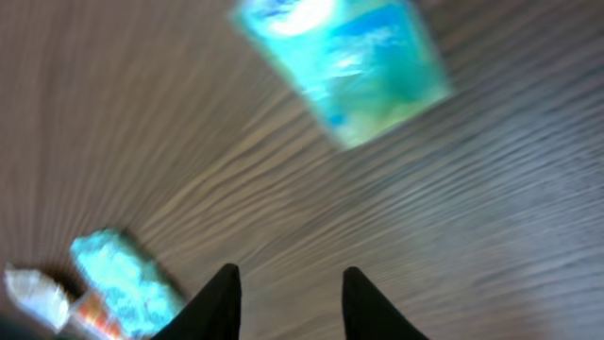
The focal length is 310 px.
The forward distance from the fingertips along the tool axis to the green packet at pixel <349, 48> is 2.1 inches.
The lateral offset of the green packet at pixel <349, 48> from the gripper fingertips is 0.7 inches to the right.
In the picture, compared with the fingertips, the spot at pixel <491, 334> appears lower.
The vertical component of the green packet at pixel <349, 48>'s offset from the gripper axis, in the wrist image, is 2.5 inches up.
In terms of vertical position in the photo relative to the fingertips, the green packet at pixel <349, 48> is further up.
